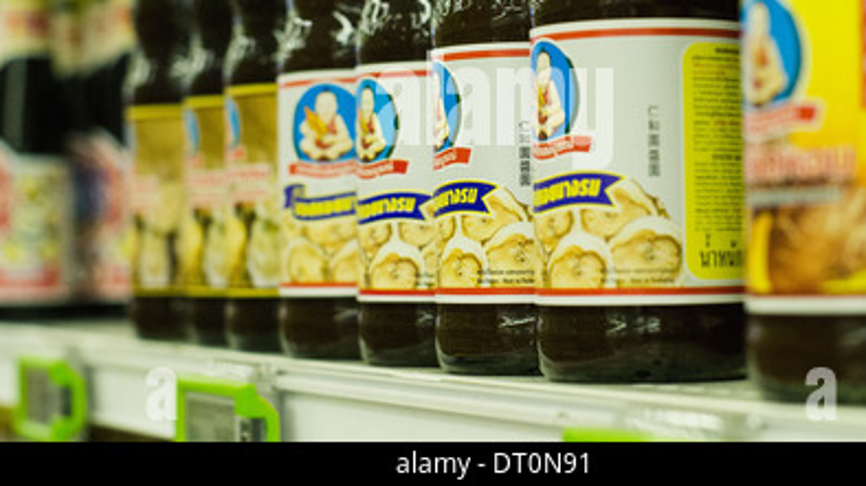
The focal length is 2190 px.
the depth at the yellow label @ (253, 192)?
Roughly 98.5 cm.
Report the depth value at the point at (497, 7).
Roughly 82.1 cm.
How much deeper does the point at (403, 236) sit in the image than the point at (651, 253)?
Roughly 11.7 cm.
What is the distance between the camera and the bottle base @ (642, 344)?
Roughly 73.8 cm.
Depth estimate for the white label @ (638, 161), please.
Roughly 73.7 cm.
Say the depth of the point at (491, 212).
Roughly 80.2 cm.
